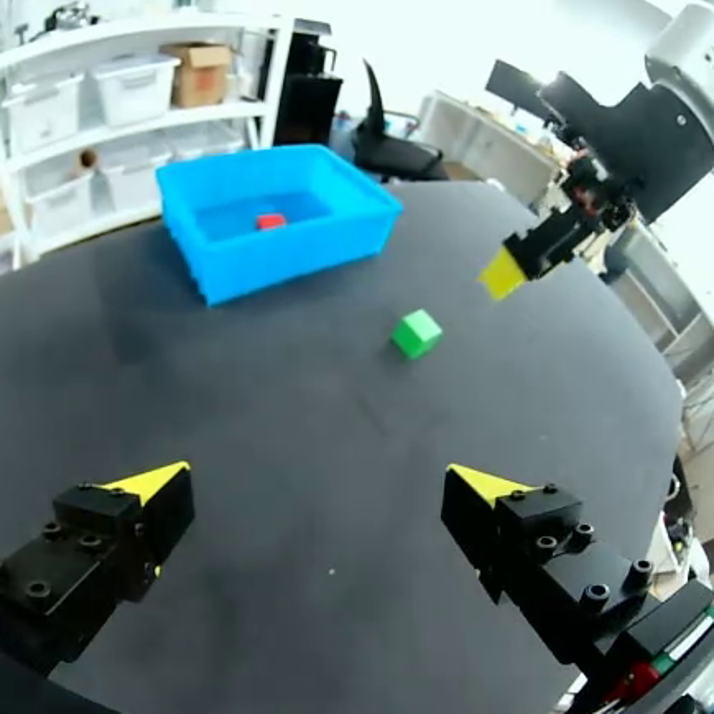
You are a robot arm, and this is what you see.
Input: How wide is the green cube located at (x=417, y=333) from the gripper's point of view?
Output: 44 mm
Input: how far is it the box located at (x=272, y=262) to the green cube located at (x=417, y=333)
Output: 146 mm
